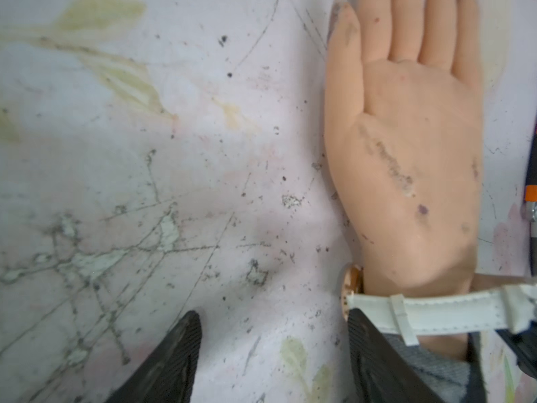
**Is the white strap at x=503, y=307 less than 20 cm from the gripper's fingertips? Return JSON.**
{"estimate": true}

